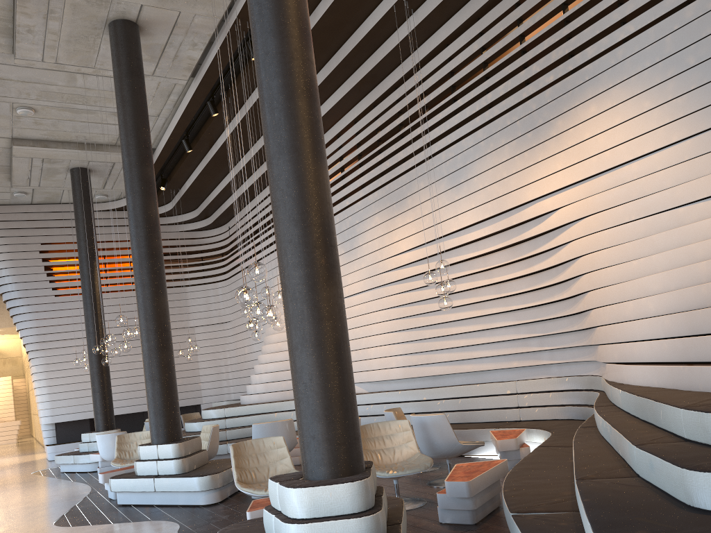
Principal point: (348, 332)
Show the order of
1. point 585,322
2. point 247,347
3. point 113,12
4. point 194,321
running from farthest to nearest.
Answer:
1. point 194,321
2. point 247,347
3. point 113,12
4. point 585,322

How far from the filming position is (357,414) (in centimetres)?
366

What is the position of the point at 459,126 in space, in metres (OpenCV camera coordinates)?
(1.39, -2.57, 7.62)

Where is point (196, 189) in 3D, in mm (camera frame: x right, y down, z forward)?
(-3417, -3240, 13805)

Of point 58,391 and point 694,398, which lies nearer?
point 694,398

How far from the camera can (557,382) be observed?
7.59 m

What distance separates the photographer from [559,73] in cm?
612

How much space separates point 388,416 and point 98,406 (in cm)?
708

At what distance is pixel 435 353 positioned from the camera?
8728mm

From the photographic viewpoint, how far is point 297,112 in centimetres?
364

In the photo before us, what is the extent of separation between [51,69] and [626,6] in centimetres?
764

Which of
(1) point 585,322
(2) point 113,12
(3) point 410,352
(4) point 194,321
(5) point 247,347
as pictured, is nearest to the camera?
(1) point 585,322

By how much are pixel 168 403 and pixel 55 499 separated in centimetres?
280

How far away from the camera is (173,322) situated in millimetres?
15501

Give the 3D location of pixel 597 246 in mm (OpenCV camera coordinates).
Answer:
(2403, -830, 5906)

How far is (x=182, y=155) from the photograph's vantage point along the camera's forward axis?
12.5 meters

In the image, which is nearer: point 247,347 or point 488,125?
point 488,125

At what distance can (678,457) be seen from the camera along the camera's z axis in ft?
9.24

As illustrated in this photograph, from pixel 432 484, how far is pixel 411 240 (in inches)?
139

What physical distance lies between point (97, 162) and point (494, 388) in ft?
29.6

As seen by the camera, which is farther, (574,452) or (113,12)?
(113,12)

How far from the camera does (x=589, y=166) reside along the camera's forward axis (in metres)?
5.90

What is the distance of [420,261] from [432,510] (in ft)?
13.2
